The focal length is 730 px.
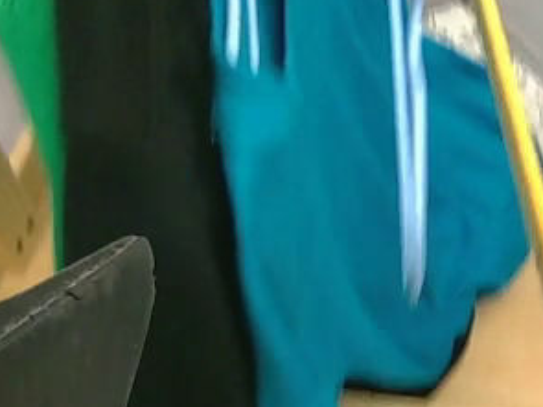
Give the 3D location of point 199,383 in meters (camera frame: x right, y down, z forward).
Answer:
(-0.018, 0.046, 0.191)

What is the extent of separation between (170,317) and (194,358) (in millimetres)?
15

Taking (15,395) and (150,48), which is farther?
(150,48)

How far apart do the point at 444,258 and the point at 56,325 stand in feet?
1.285

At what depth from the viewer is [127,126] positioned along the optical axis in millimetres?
149

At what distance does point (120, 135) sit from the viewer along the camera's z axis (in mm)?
150

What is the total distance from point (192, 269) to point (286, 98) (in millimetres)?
56

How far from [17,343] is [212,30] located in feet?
0.305

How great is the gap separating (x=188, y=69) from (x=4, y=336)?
0.079 metres

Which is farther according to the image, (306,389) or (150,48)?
(306,389)

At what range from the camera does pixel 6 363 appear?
3.72 inches

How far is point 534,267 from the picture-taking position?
0.570 meters

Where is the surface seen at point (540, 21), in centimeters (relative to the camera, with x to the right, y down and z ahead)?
(27.9, -19.0, 71.6)

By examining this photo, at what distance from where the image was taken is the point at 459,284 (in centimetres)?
47.0

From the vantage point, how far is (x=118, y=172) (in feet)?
0.500

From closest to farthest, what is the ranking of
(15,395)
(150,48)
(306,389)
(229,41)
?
(15,395), (150,48), (229,41), (306,389)

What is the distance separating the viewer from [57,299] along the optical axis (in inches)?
4.37

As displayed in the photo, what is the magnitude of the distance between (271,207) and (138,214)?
0.050 meters

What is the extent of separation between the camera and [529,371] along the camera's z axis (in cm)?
52.2

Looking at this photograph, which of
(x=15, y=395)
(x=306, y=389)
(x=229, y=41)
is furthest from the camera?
(x=306, y=389)

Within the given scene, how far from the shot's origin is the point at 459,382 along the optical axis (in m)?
0.523

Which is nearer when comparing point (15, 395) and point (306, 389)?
point (15, 395)

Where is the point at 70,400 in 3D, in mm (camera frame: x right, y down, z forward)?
(-29, 29, 113)
